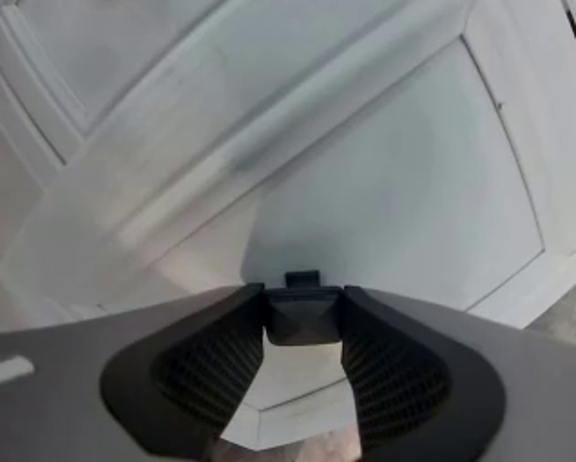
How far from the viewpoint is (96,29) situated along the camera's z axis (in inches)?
5.58

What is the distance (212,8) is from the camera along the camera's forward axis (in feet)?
0.448

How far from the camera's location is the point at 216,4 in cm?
13.5

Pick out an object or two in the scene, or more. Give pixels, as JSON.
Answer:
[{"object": "small black knob", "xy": [301, 316]}]

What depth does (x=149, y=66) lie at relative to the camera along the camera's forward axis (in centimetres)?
15.7

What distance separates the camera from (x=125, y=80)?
16.2 cm
